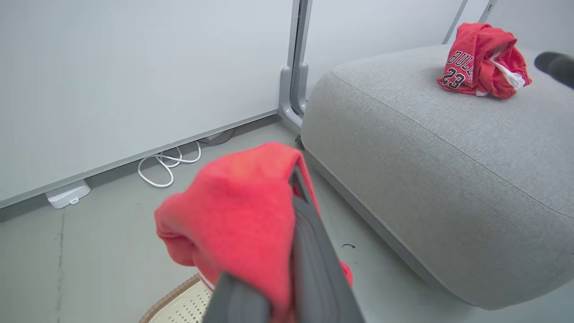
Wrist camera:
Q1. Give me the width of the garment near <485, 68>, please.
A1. 0.131 meters

